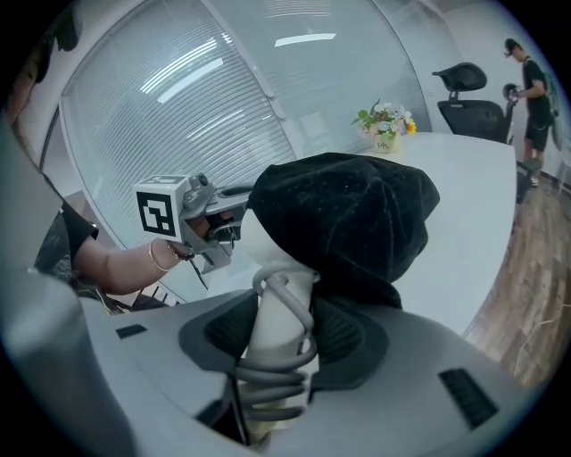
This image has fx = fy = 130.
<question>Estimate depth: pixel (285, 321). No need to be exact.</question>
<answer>About 7 cm.</answer>
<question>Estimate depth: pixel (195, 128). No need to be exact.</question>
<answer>About 40 cm.</answer>
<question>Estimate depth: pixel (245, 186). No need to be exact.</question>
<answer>About 20 cm.</answer>
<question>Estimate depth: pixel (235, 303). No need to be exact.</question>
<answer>About 7 cm.</answer>
